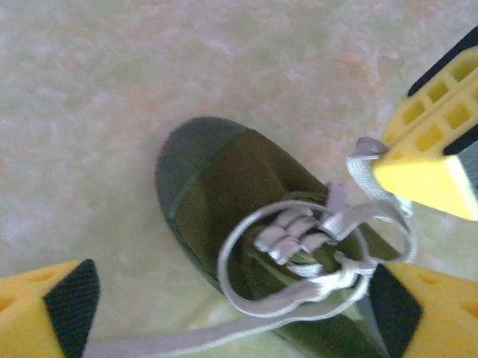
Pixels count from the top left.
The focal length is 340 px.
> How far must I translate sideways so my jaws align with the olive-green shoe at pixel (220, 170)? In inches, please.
0.4 inches left, more or less.
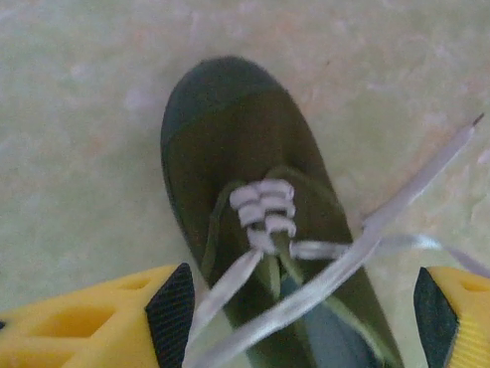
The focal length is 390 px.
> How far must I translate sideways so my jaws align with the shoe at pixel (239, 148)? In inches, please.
1.6 inches left, more or less.
